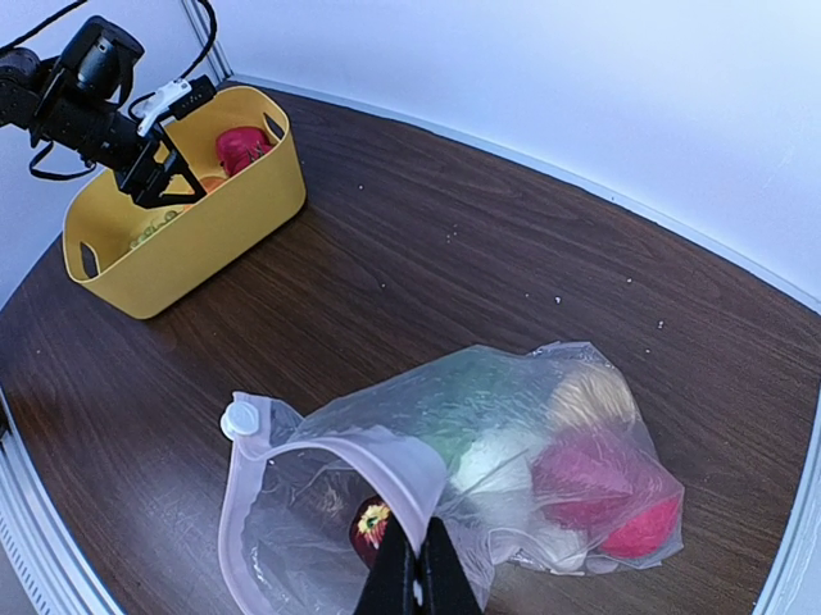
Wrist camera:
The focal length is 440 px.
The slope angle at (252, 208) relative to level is 84 deg.
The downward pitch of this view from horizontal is 60 deg.
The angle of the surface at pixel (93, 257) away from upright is 8 deg.
